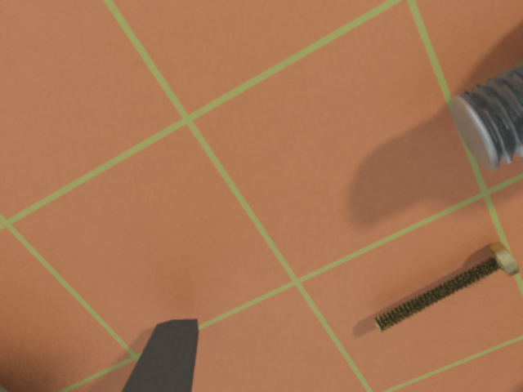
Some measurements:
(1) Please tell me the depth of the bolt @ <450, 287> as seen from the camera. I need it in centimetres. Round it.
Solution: ~11 cm
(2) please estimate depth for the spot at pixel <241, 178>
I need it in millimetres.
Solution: ~96 mm
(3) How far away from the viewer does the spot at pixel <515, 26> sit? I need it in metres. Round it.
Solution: ~0.08 m
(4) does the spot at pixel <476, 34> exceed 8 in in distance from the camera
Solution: nope
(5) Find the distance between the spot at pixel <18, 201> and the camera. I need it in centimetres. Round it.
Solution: ~10 cm
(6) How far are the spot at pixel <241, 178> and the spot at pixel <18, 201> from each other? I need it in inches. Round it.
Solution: ~2 in
